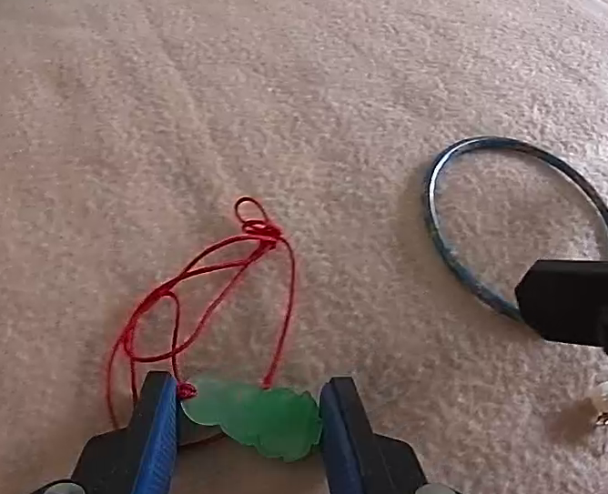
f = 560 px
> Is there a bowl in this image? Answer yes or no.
no
> Give the pixel coordinates of a green jade pendant.
(x=256, y=416)
> Is the pink blanket near (x=150, y=111) nearer than 30 cm to the camera or not? Answer yes or no.
yes
